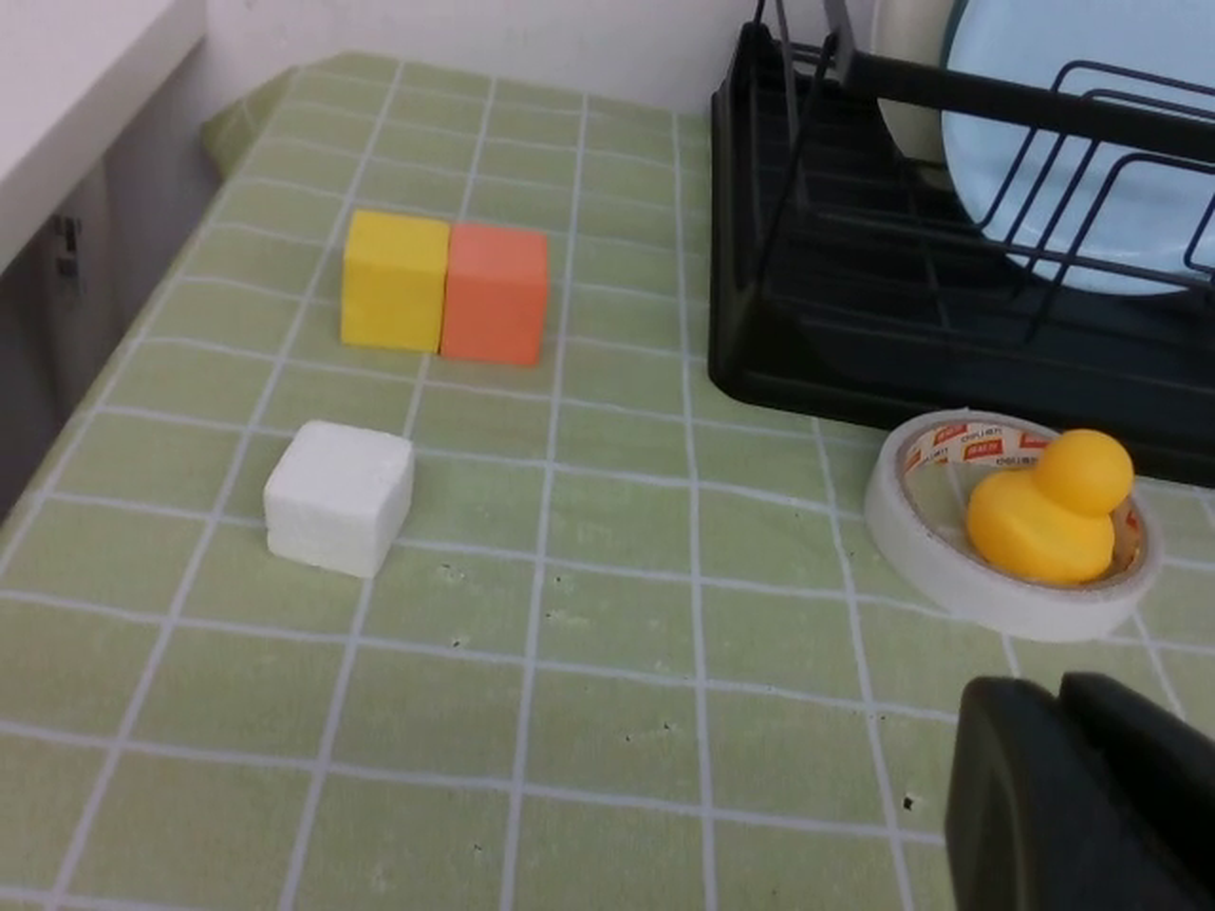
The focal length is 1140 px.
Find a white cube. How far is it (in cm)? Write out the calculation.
Location: (338, 498)
Endpoints: (268, 479), (408, 514)
Span in the image = √((408 − 268)² + (514 − 479)²) = 144 px
Actual span ≈ 4.3 cm
Depth = focal length × actual span ÷ span in the image = 1140 × 4.3 ÷ 144 = 34.0 cm
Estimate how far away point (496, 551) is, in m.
0.348
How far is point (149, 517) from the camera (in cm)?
33.8
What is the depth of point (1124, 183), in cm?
50.3
